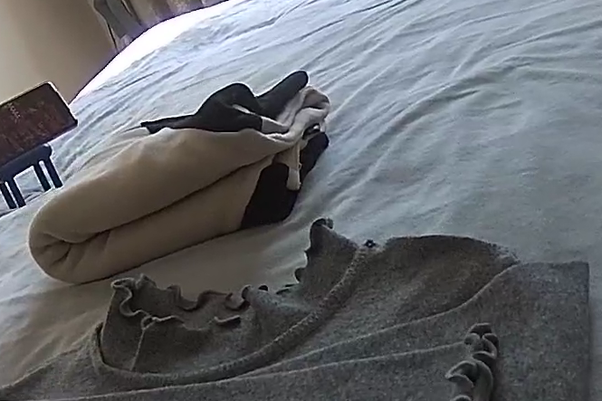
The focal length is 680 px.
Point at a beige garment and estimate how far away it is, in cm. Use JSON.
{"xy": [166, 191], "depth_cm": 38.6}
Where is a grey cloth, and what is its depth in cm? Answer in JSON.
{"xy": [402, 338], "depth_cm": 24.9}
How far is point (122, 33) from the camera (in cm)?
218.9
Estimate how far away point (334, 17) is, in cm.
85.4
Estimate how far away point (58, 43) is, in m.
2.10
